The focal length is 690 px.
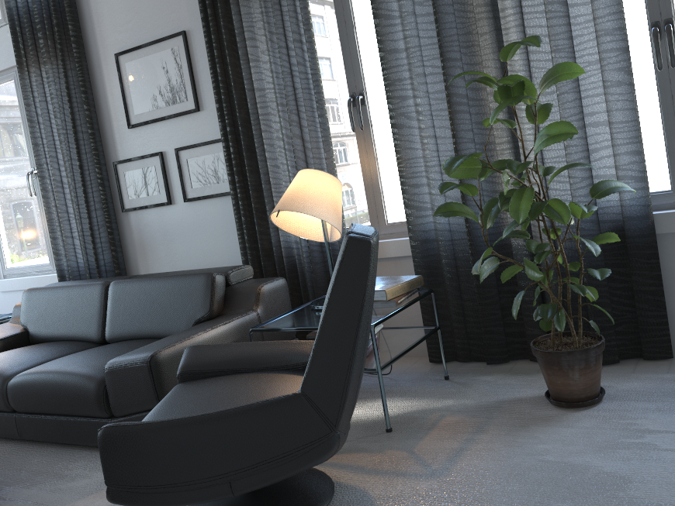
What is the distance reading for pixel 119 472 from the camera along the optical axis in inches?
70.0

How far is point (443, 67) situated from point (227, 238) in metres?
1.66

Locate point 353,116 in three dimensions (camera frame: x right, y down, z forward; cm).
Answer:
(8, -70, 347)

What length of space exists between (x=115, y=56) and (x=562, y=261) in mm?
2913

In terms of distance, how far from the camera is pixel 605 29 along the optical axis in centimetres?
269

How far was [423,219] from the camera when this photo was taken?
323 centimetres

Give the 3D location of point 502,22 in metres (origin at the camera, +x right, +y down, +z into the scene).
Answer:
(0.71, -0.99, 2.89)

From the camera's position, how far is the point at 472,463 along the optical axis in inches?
87.3

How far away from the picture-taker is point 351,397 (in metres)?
1.92

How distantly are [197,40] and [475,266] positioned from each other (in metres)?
2.29

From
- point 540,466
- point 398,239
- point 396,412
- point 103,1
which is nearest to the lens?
point 540,466

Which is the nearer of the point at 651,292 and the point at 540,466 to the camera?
the point at 540,466

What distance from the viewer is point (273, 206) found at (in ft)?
12.1

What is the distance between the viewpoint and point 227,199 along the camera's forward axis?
395cm

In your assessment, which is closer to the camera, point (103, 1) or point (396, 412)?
point (396, 412)

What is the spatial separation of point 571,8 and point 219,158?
6.73 ft

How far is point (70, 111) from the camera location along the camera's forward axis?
4.32 m

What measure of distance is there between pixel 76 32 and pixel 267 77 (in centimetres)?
154

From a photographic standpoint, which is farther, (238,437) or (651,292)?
(651,292)

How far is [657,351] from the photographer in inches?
112

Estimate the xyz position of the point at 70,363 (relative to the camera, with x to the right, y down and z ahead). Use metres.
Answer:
(-1.14, 0.47, 3.00)

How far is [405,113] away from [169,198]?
5.55 feet

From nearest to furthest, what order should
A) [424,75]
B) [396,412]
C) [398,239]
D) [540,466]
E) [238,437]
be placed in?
[238,437], [540,466], [396,412], [424,75], [398,239]
